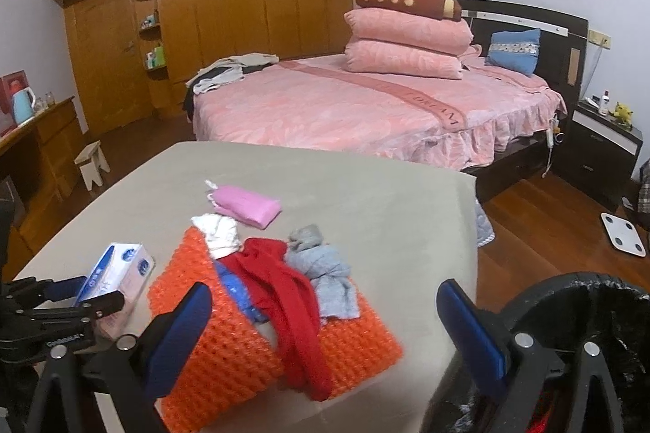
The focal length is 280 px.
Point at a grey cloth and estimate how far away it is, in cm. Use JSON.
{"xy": [322, 265], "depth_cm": 20.1}
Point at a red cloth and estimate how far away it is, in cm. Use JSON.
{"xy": [282, 291], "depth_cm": 17.1}
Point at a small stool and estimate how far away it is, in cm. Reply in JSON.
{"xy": [90, 160], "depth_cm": 146.1}
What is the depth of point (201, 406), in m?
0.127
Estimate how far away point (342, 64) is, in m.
1.603
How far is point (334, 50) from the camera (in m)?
3.238
